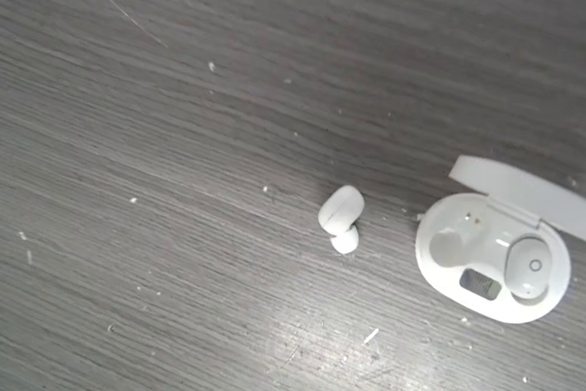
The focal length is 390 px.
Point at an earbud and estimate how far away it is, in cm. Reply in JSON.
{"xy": [341, 210], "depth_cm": 16.8}
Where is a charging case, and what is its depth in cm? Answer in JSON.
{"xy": [470, 229], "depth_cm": 15.5}
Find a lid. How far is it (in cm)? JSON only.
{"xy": [509, 185], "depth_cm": 12.2}
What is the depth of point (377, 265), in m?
0.18
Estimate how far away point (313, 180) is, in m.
0.18
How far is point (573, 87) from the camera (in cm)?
16.0
